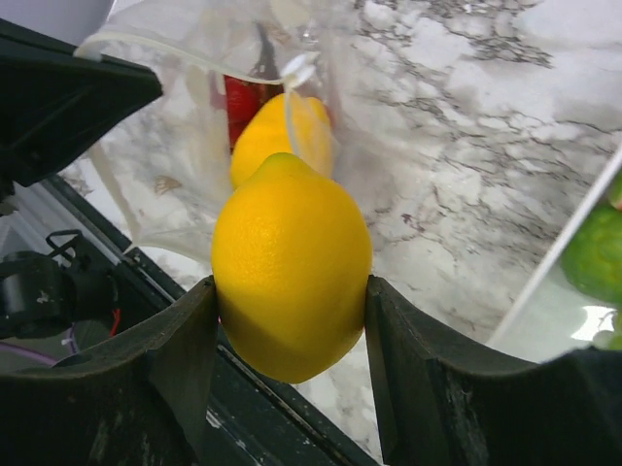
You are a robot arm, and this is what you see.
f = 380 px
30 mm wide hole, the lemon @ (293, 242) pass or not
Answer yes or no. no
Order the strawberry @ (243, 99) and the lemon @ (293, 242) by distance to the camera: which is closest? the lemon
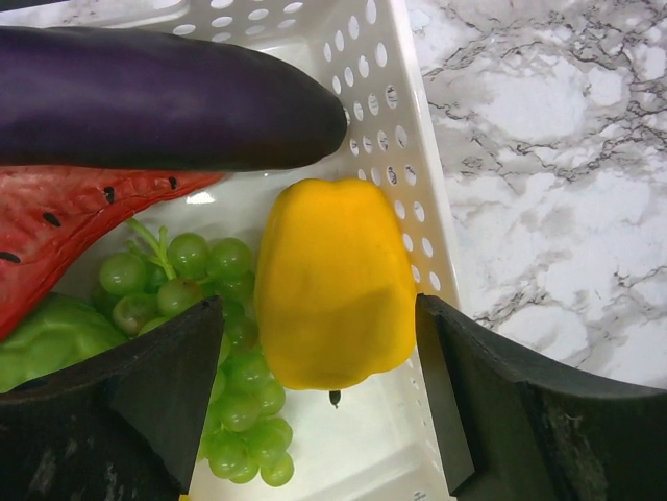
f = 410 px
50 mm wide hole, the yellow pepper @ (337, 292) pass or not
Answer yes or no. no
Order the eggplant @ (102, 98) and the yellow pepper @ (337, 292) by distance to the camera: which is closest? the eggplant
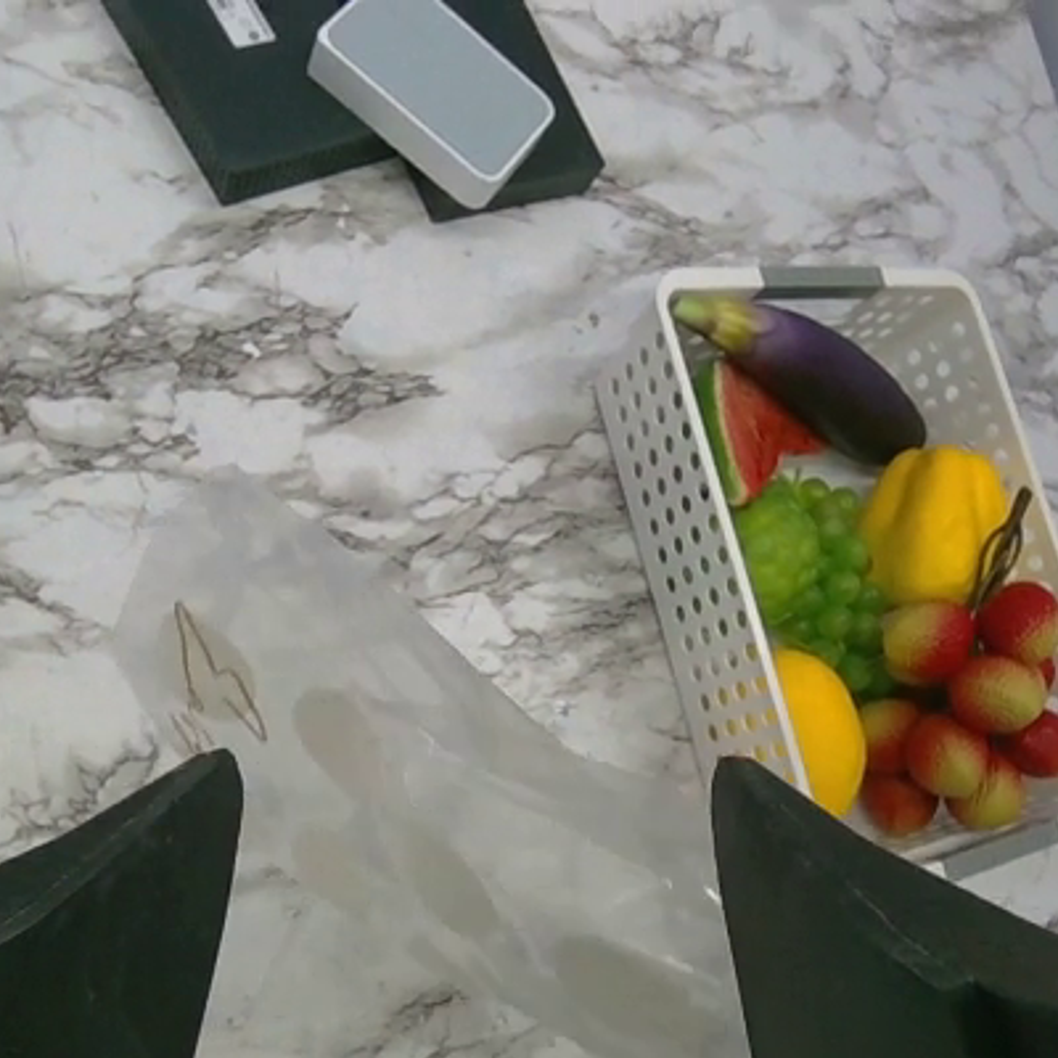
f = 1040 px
20 mm wide hole, the eggplant pass or not
Answer yes or no. no
